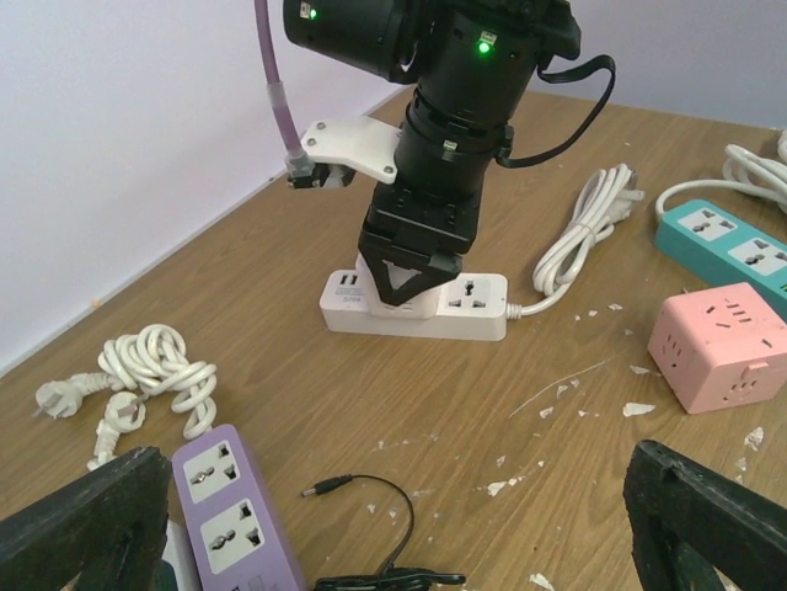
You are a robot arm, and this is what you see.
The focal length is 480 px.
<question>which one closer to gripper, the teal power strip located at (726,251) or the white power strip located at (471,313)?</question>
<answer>white power strip</answer>
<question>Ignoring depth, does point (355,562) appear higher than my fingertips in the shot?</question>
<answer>no</answer>
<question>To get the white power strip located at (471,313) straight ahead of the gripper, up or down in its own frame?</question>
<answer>down</answer>
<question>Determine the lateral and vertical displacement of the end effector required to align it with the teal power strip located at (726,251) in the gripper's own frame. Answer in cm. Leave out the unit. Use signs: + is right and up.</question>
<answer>26.7, -5.8</answer>
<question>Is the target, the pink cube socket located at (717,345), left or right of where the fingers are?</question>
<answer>right</answer>
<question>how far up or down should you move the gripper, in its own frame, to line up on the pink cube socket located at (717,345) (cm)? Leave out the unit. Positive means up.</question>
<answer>-8.0</answer>
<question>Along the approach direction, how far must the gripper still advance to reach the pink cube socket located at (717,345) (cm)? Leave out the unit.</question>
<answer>18.3</answer>
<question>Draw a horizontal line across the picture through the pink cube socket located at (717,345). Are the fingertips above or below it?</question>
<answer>below</answer>
